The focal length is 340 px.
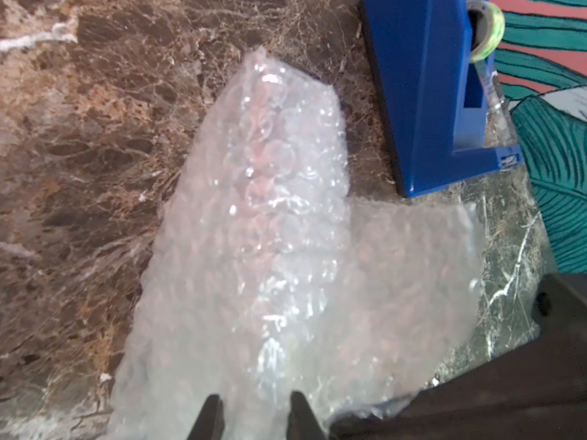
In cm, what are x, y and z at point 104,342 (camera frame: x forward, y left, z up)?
(12.7, 7.6, -4.6)

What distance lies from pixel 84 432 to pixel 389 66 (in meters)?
0.27

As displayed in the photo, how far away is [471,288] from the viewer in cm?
33.0

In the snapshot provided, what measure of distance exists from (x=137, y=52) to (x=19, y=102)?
5.5 cm

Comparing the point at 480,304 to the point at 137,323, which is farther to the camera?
the point at 480,304

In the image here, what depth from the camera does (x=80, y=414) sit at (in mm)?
119

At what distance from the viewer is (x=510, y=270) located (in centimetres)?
39.5

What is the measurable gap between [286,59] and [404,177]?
0.12 metres

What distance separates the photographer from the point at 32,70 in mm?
121

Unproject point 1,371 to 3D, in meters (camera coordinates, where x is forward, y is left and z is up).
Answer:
(0.105, 0.100, -0.049)

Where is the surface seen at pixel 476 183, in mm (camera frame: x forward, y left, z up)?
(373, -185, 35)

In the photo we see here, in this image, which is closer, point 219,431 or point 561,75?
point 219,431

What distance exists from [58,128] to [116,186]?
0.098 feet

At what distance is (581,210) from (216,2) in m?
0.57

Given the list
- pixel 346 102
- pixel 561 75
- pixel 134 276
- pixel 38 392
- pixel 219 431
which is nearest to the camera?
pixel 219 431

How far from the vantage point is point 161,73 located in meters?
0.16

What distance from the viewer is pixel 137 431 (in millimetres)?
126

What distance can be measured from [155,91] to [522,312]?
1.400 ft

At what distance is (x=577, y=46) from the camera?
0.44 m

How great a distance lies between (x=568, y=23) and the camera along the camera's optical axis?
1.435ft

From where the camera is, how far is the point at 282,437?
98 mm

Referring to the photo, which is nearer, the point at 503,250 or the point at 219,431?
the point at 219,431

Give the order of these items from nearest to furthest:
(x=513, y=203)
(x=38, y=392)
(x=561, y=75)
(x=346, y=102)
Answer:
1. (x=38, y=392)
2. (x=346, y=102)
3. (x=513, y=203)
4. (x=561, y=75)
